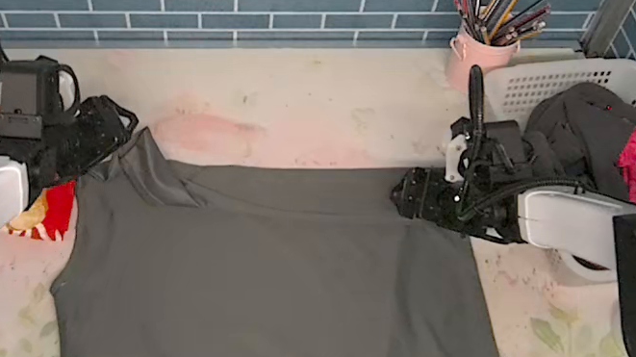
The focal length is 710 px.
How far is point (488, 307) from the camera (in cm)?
93.3
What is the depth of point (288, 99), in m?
1.168
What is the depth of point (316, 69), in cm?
121.6
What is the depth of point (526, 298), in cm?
94.8
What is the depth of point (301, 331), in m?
0.904
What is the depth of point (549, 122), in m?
1.048
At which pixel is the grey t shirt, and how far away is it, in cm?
(180, 291), 94.6 cm
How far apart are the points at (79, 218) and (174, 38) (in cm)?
40.4
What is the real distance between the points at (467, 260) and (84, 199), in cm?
54.9
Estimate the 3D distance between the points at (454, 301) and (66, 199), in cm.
54.8
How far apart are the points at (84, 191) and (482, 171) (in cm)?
55.7
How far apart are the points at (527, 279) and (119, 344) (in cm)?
55.1
